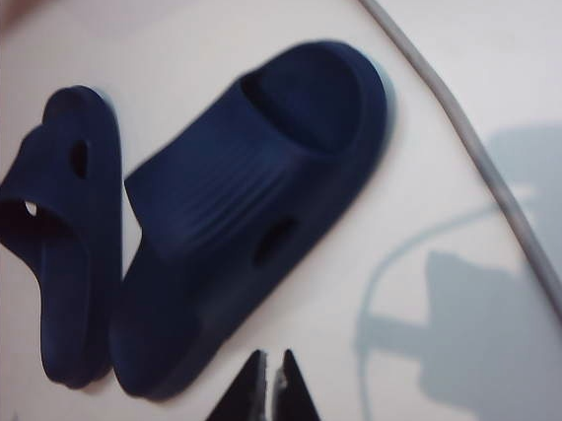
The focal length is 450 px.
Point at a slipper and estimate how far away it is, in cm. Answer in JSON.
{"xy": [58, 194], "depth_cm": 36.8}
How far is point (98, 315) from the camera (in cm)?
36.3
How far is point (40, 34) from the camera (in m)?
0.59
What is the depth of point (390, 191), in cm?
23.9
